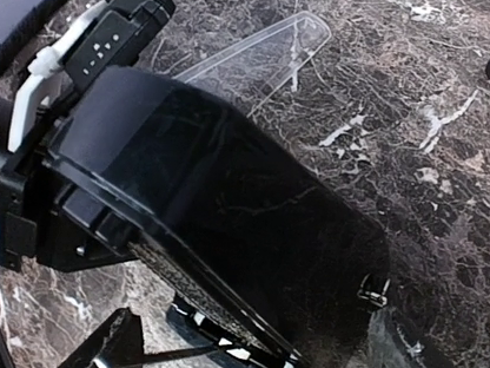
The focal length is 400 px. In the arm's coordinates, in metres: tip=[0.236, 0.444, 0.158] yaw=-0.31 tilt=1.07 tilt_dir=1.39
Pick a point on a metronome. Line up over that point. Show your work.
Metronome: at (218, 195)
Going straight down, the gripper lands at: (315, 352)
Offset right in the image: about 0.003 m
Offset up in the image: about 0.021 m
Image right, in the arm's axes = (cos(yaw), sin(yaw)) = (cos(-0.31), sin(-0.31)) = (0.952, -0.305)
Image up, in the arm's axes = (-sin(yaw), cos(yaw)) = (0.305, 0.952)
Move = offset right * image right + offset up * image up = 0.003 * (0.952, -0.305) + 0.021 * (0.305, 0.952) = (0.009, 0.019) m
New position = tip + move = (0.236, 0.444) + (0.009, 0.019) = (0.245, 0.463) m
Distance to move = sqrt(0.009^2 + 0.019^2) = 0.021 m
Lined up to begin with (within 0.02 m)? 0.021 >= 0.02, so no
